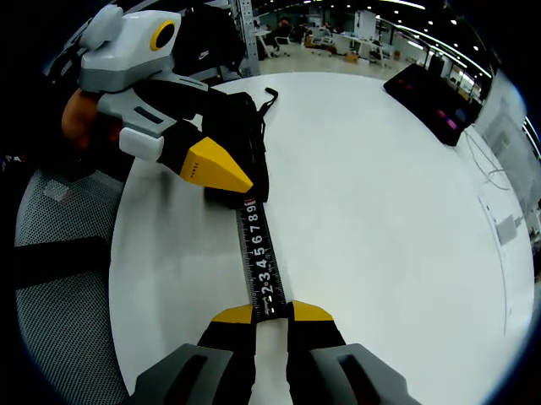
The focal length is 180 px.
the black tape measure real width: 23 millimeters
